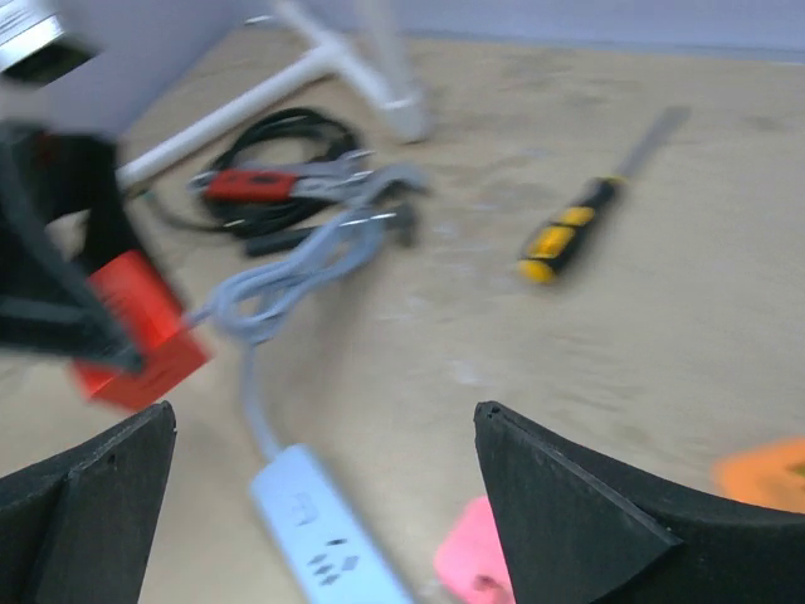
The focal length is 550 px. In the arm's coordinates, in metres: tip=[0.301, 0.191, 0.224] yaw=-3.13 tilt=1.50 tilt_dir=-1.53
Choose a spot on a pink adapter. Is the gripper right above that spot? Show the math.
Pink adapter: at (468, 560)
Going straight down, the gripper lands at: (459, 571)
Gap right in the picture ≈ 0.006 m
Gap up in the picture ≈ 0.005 m
Picture right, in the arm's axes = (cos(yaw), sin(yaw)) = (cos(-3.13), sin(-3.13)) = (-1.000, -0.012)
Picture up, in the arm's axes = (-sin(yaw), cos(yaw)) = (0.012, -1.000)
Move = gap right * picture right + gap up * picture up = 0.006 * (-1.000, -0.012) + 0.005 * (0.012, -1.000) = (-0.006, -0.005) m
Goal = tip + move = (0.301, 0.191) + (-0.006, -0.005) = (0.295, 0.186) m
Distance to move = sqrt((-0.006)^2 + (-0.005)^2) = 0.008 m
Lined up (within 0.02 m)? 0.008 < 0.02, so yes
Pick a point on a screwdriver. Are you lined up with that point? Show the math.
Screwdriver: at (556, 242)
Going straight down, the gripper lands at: (459, 571)
Gap right in the picture ≈ 0.097 m
Gap up in the picture ≈ 0.192 m
Picture right, in the arm's axes = (cos(yaw), sin(yaw)) = (cos(-3.13), sin(-3.13)) = (-1.000, -0.012)
Picture up, in the arm's axes = (-sin(yaw), cos(yaw)) = (0.012, -1.000)
Move = gap right * picture right + gap up * picture up = 0.097 * (-1.000, -0.012) + 0.192 * (0.012, -1.000) = (-0.095, -0.193) m
Goal = tip + move = (0.301, 0.191) + (-0.095, -0.193) = (0.206, -0.002) m
Distance to move = sqrt((-0.095)^2 + (-0.193)^2) = 0.215 m
Lined up (within 0.02 m)? 0.215 >= 0.02, so no
